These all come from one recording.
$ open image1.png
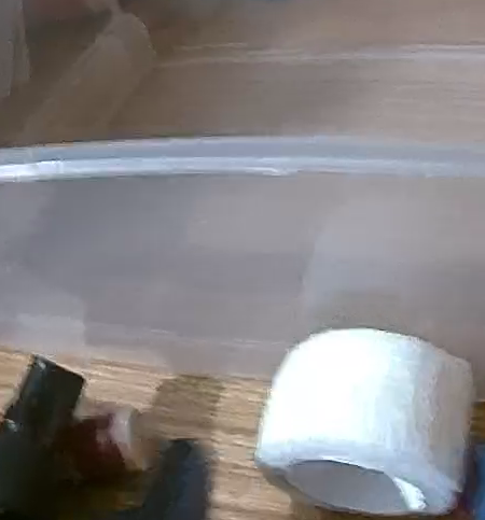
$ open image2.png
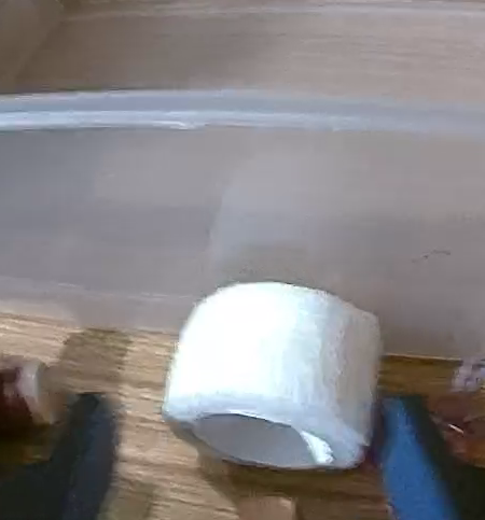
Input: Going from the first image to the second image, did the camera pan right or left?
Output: right
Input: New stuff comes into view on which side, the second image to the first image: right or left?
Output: left
